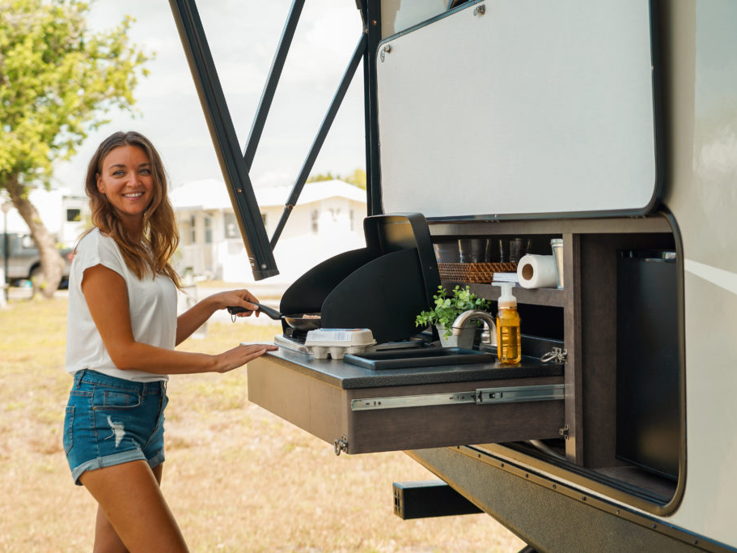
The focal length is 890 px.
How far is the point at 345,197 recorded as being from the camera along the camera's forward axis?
12.7 m

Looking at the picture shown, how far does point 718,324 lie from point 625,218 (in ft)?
1.21

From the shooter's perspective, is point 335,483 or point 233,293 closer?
point 233,293

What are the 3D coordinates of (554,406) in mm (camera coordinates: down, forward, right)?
(329, 2242, 470)

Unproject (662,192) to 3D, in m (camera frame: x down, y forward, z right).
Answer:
(-0.18, 1.86, 0.61)

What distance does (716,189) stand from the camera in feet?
5.68

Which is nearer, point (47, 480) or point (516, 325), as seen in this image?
point (516, 325)

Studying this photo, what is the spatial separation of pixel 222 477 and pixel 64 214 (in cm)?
2326

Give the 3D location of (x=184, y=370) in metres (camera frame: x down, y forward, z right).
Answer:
(0.26, 2.42, -0.50)

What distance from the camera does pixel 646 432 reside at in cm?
215

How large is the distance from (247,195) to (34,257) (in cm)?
1935

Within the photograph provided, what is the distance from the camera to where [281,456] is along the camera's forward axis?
258 inches

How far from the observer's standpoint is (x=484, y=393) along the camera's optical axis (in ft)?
6.97

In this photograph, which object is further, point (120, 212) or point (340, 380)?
point (120, 212)

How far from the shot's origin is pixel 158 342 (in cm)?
255

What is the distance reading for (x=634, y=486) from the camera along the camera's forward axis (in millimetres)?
2091

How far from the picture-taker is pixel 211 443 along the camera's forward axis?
688 centimetres

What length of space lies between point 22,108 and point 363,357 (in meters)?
16.9

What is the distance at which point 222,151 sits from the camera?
115 inches

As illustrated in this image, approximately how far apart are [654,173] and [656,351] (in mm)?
476

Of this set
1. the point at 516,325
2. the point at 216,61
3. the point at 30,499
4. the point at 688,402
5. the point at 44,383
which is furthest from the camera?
the point at 44,383

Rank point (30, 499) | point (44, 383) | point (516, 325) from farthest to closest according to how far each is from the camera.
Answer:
point (44, 383) → point (30, 499) → point (516, 325)

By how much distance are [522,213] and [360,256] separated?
2.55 ft
